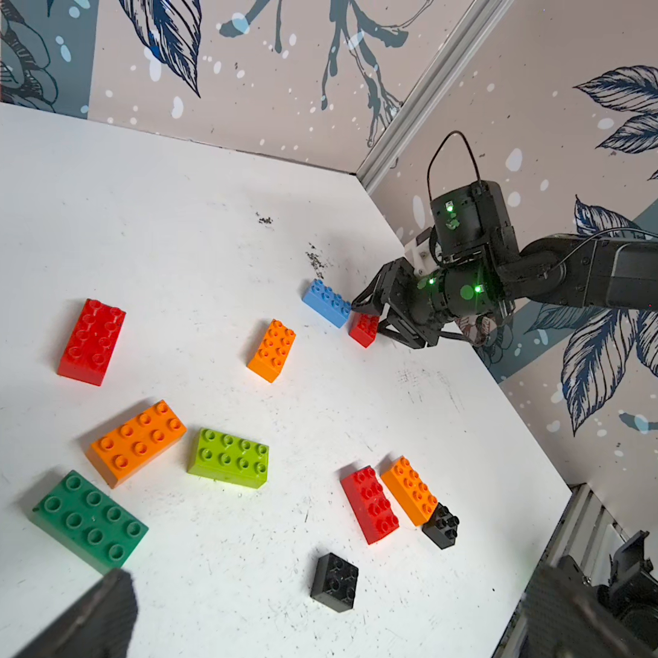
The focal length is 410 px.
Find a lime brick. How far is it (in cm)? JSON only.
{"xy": [231, 457], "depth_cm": 34.3}
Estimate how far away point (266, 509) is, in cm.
35.7
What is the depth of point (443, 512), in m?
0.449
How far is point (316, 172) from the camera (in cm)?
76.9
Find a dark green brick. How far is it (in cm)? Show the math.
Position in the image: (89, 520)
Endpoints: (48, 492), (131, 553)
Size in pixels = sqrt((131 - 48)^2 + (553 - 492)^2) = 103 px
True size: about 6.3 cm
Depth = focal length * true size / size in pixels = 410 * 6.3 / 103 = 25.1 cm
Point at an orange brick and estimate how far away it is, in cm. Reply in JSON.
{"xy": [137, 439], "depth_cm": 30.6}
